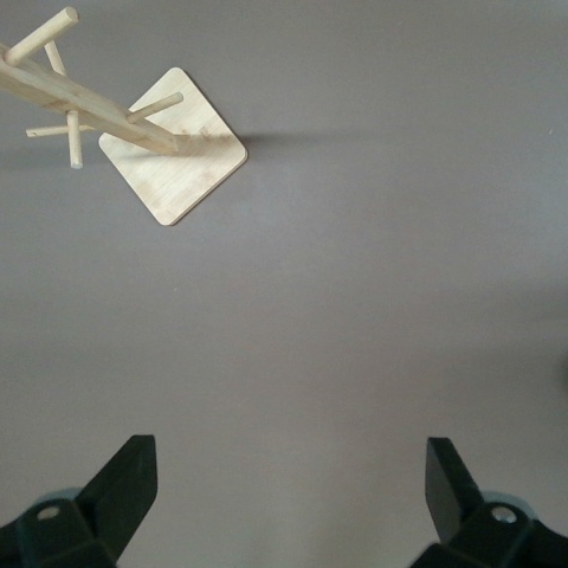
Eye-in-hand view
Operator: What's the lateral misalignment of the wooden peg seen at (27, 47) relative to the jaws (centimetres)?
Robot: In the left-right direction, the wooden peg seen at (27, 47) is displaced from the claw by 20.0 centimetres left.
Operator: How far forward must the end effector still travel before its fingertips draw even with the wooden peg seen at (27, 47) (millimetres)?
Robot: Along the gripper's pointing direction, the wooden peg seen at (27, 47) lies ahead of the fingertips by 182 millimetres.
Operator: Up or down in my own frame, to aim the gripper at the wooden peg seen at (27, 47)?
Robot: In the end effector's frame, the vertical direction toward the wooden peg seen at (27, 47) is up.
